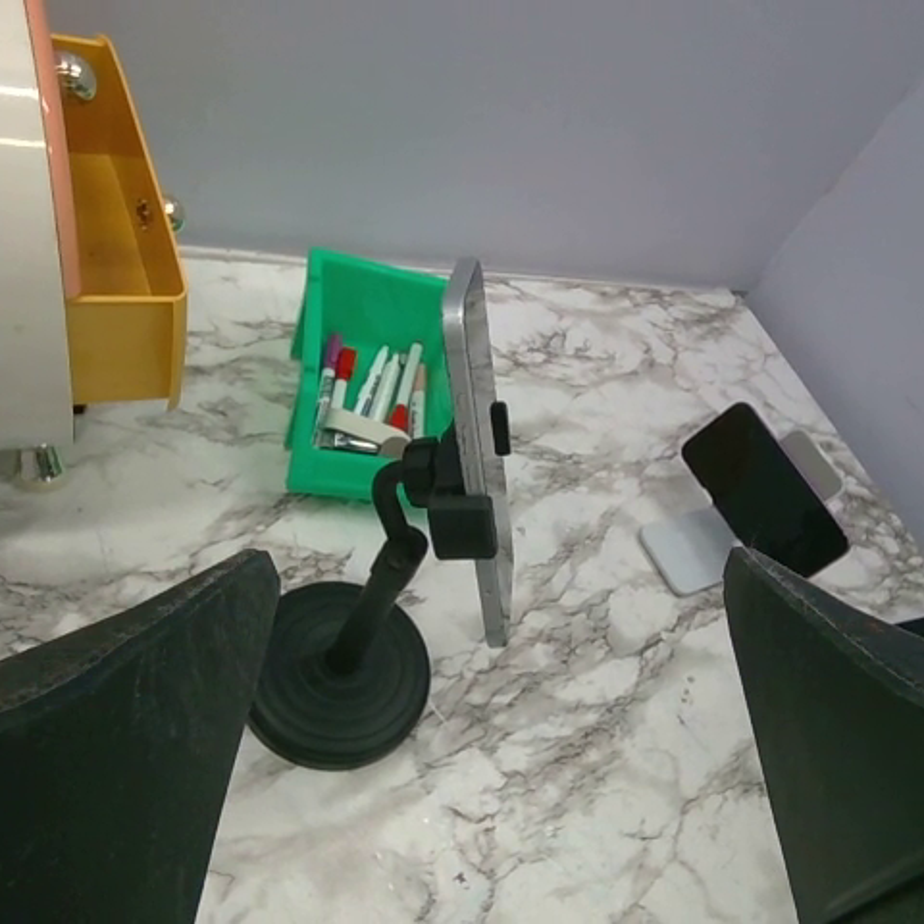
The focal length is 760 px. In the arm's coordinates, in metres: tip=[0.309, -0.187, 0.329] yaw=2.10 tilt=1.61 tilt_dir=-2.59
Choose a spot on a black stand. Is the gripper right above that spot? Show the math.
Black stand: pixel (341, 697)
Going straight down, the gripper lands at: (248, 911)
Offset right in the image: about 0.023 m
Offset up in the image: about 0.106 m
Image right, in the arm's axes = (cos(yaw), sin(yaw)) = (cos(2.10), sin(2.10)) = (-0.505, 0.863)
Image up, in the arm's axes = (-sin(yaw), cos(yaw)) = (-0.863, -0.505)
Move = offset right * image right + offset up * image up = 0.023 * (-0.505, 0.863) + 0.106 * (-0.863, -0.505) = (-0.103, -0.034) m
Target = tip + move = (0.309, -0.187) + (-0.103, -0.034) = (0.206, -0.221) m
Distance to move = sqrt((-0.103)^2 + (-0.034)^2) = 0.108 m
Lined up (within 0.02 m)? 0.108 >= 0.02, so no
